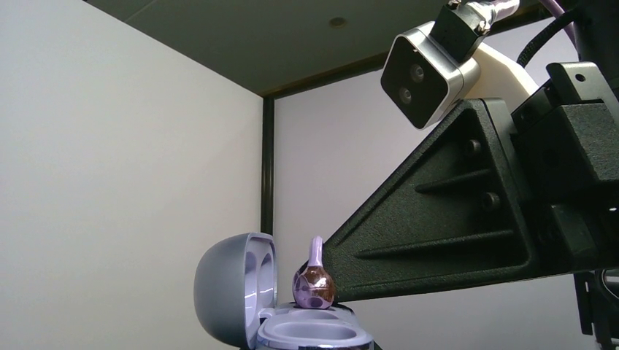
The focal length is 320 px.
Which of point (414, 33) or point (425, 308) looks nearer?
point (414, 33)

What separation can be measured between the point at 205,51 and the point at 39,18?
1.956 m

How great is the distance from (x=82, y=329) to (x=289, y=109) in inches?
30.77

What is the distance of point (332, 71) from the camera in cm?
275.8

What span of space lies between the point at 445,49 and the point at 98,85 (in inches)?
27.95

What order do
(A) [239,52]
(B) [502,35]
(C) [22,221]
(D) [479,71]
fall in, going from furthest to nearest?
1. (A) [239,52]
2. (B) [502,35]
3. (C) [22,221]
4. (D) [479,71]

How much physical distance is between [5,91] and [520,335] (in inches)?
41.25

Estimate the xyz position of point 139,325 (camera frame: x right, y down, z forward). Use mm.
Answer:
(-365, 313, 664)

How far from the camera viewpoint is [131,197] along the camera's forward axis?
67.5 centimetres

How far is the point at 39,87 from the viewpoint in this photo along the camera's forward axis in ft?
1.834

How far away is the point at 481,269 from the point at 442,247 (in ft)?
0.047

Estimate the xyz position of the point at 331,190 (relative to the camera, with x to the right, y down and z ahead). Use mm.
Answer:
(57, 39, 924)

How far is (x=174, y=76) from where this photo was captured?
2.625 ft

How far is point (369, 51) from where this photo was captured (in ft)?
8.346

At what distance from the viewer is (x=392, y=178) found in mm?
125

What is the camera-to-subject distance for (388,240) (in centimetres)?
11.7

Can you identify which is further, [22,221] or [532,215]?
[22,221]

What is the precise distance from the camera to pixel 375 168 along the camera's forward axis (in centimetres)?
86.0

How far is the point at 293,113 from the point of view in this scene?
1.047 m

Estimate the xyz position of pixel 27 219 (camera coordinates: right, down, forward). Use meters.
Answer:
(-0.478, 0.071, 0.527)

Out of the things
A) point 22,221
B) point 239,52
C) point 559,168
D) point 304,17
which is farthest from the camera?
point 239,52

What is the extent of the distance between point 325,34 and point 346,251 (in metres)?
2.429

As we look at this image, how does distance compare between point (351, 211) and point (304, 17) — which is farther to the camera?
point (304, 17)
